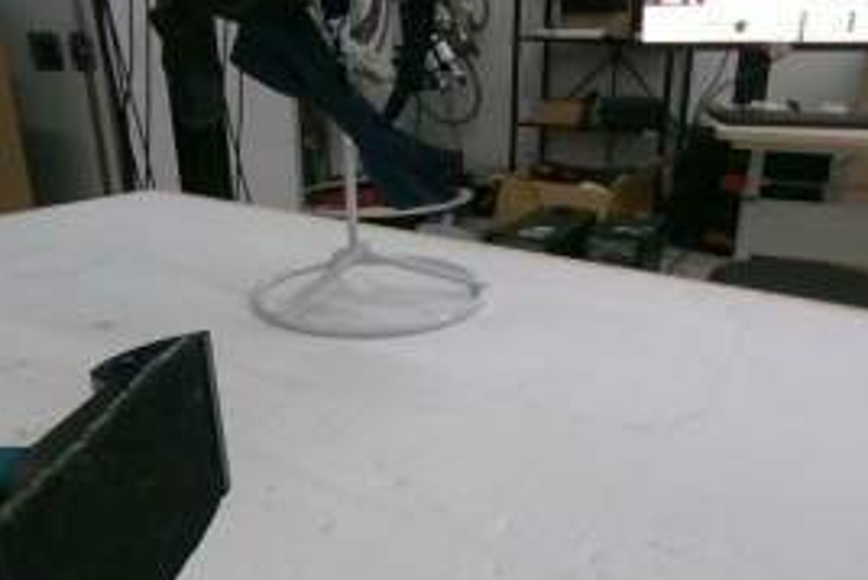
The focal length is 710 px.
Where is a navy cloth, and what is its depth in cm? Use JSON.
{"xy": [280, 53], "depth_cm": 30.5}
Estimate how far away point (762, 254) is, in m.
1.846
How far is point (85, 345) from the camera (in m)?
0.349
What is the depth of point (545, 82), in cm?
335.6
